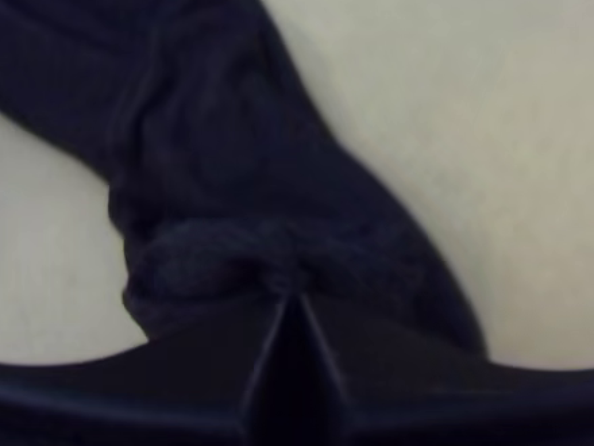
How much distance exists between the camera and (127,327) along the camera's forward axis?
203 millimetres

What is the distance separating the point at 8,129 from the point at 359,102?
19.8cm

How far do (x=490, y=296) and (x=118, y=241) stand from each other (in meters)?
0.185

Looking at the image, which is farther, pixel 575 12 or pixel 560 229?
pixel 575 12

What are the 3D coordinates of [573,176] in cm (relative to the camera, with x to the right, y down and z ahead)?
(16.4, -2.4, 23.9)

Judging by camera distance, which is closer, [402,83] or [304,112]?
[304,112]

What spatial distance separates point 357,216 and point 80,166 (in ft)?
0.456

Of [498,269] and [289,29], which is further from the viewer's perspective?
[289,29]

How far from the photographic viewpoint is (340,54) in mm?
250

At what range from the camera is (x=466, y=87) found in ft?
0.821

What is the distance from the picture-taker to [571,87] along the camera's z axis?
257 mm

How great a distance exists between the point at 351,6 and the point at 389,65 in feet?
0.159

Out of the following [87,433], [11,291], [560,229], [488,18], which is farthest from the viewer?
[488,18]

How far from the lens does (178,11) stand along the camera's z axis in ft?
0.747

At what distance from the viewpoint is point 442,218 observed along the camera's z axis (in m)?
0.227

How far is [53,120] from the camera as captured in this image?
0.704 ft

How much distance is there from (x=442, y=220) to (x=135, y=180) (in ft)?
0.490

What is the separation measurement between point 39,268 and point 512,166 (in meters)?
0.256

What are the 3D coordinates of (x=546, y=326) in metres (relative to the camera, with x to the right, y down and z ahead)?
(0.130, 0.057, 0.215)

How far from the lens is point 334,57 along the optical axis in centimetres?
25.0

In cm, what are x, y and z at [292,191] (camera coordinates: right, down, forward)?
(-0.2, -1.4, 19.8)

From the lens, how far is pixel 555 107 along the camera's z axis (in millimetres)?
252

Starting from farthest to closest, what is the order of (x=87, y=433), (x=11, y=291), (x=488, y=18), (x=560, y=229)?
(x=488, y=18), (x=560, y=229), (x=11, y=291), (x=87, y=433)
